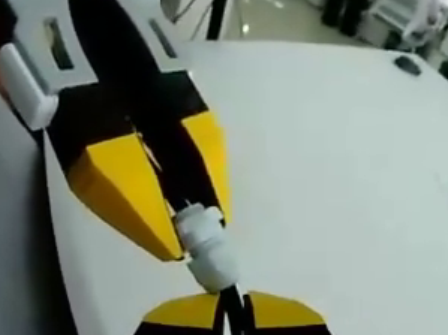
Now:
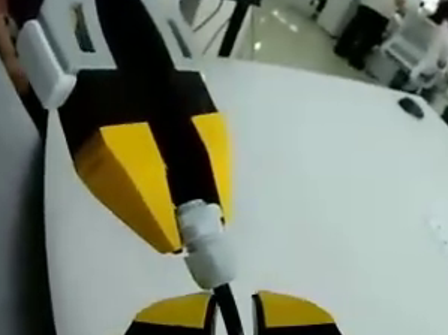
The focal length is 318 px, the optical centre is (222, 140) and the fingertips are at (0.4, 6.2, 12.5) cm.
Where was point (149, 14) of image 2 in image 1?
[128, 16]
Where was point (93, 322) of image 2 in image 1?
[113, 315]
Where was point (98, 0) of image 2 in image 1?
[73, 12]
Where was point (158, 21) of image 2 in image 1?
[138, 22]
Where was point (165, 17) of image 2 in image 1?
[146, 17]
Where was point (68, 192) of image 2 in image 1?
[71, 202]
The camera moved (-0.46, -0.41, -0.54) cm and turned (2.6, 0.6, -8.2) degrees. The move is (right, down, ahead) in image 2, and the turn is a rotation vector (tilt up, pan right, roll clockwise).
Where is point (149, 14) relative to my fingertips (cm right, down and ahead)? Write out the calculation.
Same point in image 1: (128, 16)
Lens distortion: too large to triangulate
Depth: about 14.3 cm
Right of the camera: about -3.6 cm
Down from the camera: about -6.2 cm
From the fingertips = (right, down, depth) - fingertips = (-3.6, -6.2, 14.3) - (0.4, 6.2, 12.5) = (-4.0, -12.4, 1.8) cm
Between the fingers? no
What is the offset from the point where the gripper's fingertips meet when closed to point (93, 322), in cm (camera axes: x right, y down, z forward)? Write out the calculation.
Same point in image 1: (113, 315)
Lens distortion: too large to triangulate
Depth: about 22.1 cm
Right of the camera: about -10.9 cm
Down from the camera: about 15.4 cm
From the fingertips = (right, down, depth) - fingertips = (-10.9, 15.4, 22.1) - (0.4, 6.2, 12.5) = (-11.3, 9.2, 9.6) cm
Between the fingers? no
